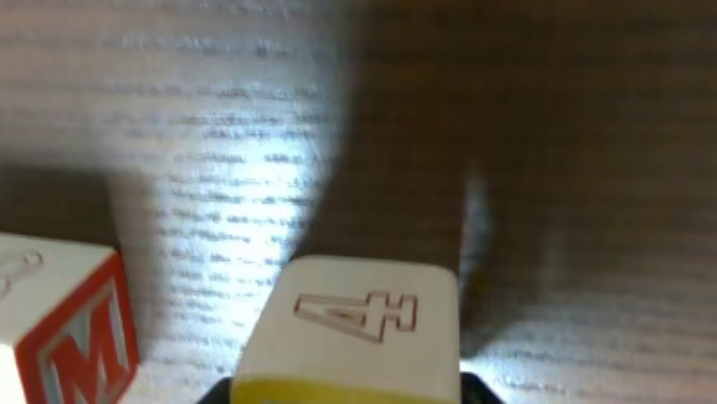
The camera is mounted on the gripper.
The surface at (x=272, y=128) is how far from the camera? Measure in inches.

3.6

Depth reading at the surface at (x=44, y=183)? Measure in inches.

4.0

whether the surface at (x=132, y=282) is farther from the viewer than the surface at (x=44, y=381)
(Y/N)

Y.

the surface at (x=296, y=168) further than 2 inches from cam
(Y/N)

Y.

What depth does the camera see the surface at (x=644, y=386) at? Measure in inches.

3.9

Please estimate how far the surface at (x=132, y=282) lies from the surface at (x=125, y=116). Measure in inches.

1.3

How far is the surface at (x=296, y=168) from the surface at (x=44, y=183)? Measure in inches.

1.8

